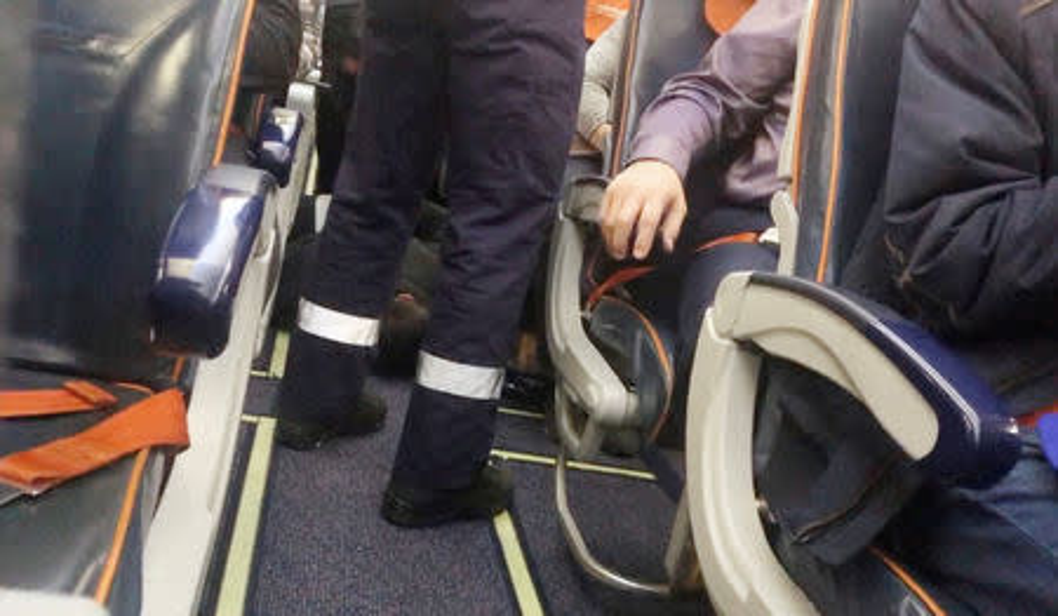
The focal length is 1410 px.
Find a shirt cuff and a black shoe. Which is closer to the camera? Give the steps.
Shirt cuff: at (661, 151), depth ≈ 215.3 cm
Black shoe: at (447, 501), depth ≈ 242.7 cm
Depths: 215.3 < 242.7
Closer to the camera: shirt cuff
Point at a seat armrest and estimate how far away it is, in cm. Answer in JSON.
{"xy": [880, 372], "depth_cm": 146.4}
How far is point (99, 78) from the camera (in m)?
1.760
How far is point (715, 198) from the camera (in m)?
2.313
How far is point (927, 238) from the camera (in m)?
1.605
